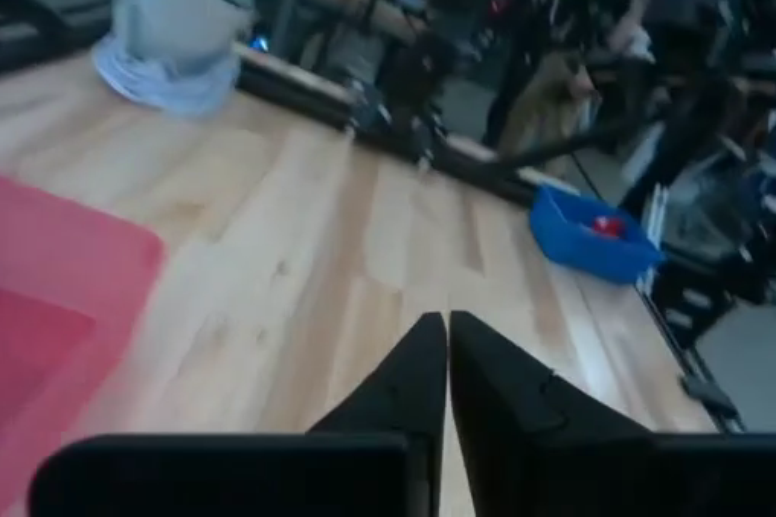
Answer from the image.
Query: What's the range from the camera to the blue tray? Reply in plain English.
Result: It's 582 millimetres away.
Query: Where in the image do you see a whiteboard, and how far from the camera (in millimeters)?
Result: I'd need a view that shows the whiteboard, and this one doesn't.
